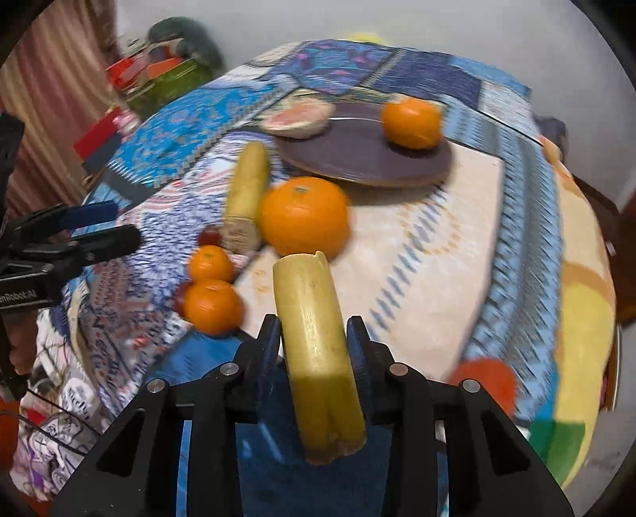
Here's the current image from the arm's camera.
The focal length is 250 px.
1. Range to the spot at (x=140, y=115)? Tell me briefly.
Roughly 107.7cm from the viewpoint.
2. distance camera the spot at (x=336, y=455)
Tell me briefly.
Somewhere near 8.4cm.
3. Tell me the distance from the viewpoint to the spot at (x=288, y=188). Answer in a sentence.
It's roughly 15.4cm from the lens.
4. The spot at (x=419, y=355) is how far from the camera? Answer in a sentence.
That's 13.5cm.
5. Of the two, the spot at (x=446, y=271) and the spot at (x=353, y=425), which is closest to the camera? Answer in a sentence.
The spot at (x=353, y=425) is closer to the camera.
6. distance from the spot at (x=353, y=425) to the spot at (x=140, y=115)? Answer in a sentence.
It's about 180.0cm.
